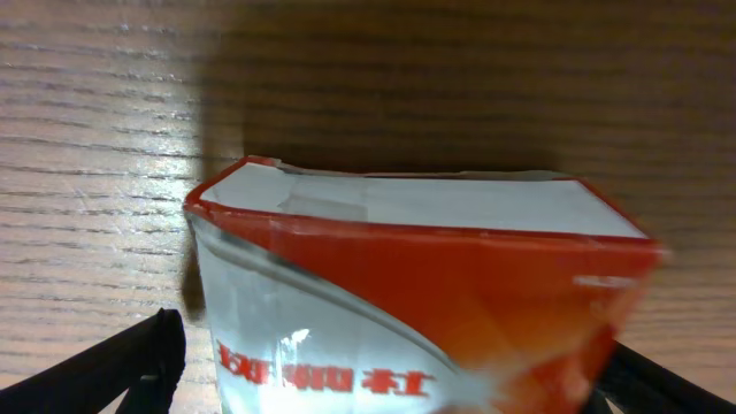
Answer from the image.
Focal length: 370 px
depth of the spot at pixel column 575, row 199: 67 mm.
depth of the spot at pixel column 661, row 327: 104 mm.
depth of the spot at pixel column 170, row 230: 88 mm.
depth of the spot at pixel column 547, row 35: 69 mm.
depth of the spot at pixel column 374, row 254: 52 mm.
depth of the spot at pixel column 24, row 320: 101 mm.
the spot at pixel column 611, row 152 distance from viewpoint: 79 mm.
